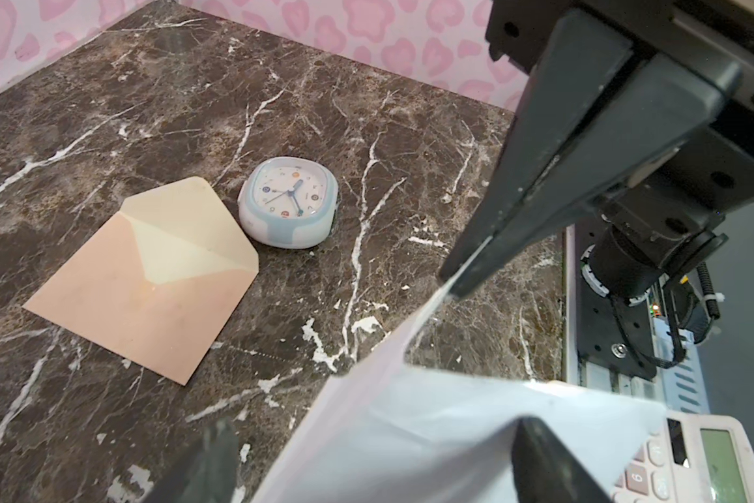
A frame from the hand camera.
**Which of the envelope or the letter could be slid left, as the camera sees it, without getting any closer to the other?**
the envelope

**Would the letter need a longer hook than the envelope to pull it in to the camera?**
no

**If the envelope were reflected across the gripper in the camera view, which side of the gripper would it end up on, left or right?**
right

**If this photo were converted to a disparity image with closer points shown lighter, which would be lighter, the envelope or the letter?**
the letter

